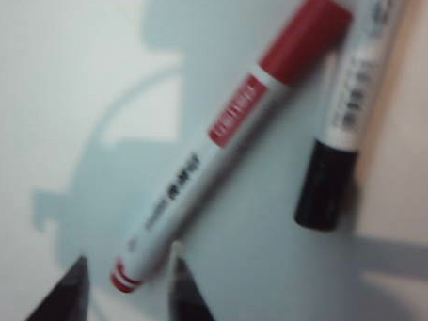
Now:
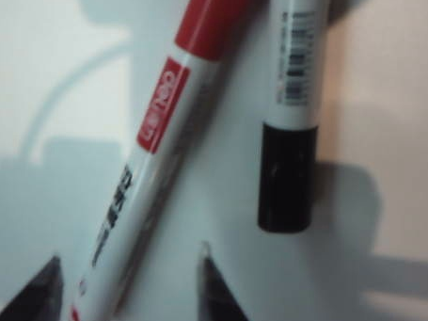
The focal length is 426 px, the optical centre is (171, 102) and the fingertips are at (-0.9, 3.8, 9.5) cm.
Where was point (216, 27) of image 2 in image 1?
[296, 60]
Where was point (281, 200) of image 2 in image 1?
[318, 202]
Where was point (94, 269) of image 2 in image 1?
[147, 232]
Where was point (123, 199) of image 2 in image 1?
[186, 179]
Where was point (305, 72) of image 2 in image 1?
[360, 107]
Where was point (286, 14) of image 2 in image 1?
[354, 61]
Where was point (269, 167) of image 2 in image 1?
[313, 176]
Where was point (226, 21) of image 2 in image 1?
[304, 56]
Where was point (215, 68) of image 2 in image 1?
[286, 91]
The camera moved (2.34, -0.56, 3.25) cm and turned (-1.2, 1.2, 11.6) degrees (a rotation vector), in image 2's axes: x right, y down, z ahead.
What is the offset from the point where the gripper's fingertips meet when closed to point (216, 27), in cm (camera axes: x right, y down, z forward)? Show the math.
In image 1: (296, 60)
Lens distortion: small
With the camera's turn undone = (296, 60) rotated by (1.2, -1.2, -11.6) degrees = (275, 28)
Shift in x = 275 - 216 = 59 px
Pixels from centre = 275 - 171 = 104 px
Depth = (focal length × move right - pixels from centre × move ahead) / shift = (426 × 2.34 - 104 × 3.25) / 59 = (996.84 - 338) / 59 = 658.84 / 59 = 11.2 cm
Right of the camera = (x - centre x) × depth / focal length = (216 - 171) × 11.2 / 426 = 1.2 cm
Down from the camera = (y - centre y) × depth / focal length = (27 - 102) × 11.2 / 426 = -2.0 cm
Offset = (right, down, depth) - fingertips = (1.2, -2.0, 11.2) - (-0.9, 3.8, 9.5) = (2.1, -5.8, 1.7) cm
Between the fingers? no
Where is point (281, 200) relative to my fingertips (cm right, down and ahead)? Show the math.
In image 1: (318, 202)
Lens distortion: small
With the camera's turn undone = (318, 202) rotated by (1.2, -1.2, -11.6) degrees = (324, 162)
Shift in x = 324 - 281 = 43 px
Pixels from centre = 324 - 171 = 153 px
Depth = (focal length × move right - pixels from centre × move ahead) / shift = (426 × 2.34 - 153 × 3.25) / 43 = (996.84 - 497.25) / 43 = 499.59 / 43 = 11.6 cm
Right of the camera = (x - centre x) × depth / focal length = (281 - 171) × 11.6 / 426 = 3.0 cm
Down from the camera = (y - centre y) × depth / focal length = (200 - 102) × 11.6 / 426 = 2.7 cm
Offset = (right, down, depth) - fingertips = (3.0, 2.7, 11.6) - (-0.9, 3.8, 9.5) = (3.9, -1.1, 2.1) cm
Between the fingers? no
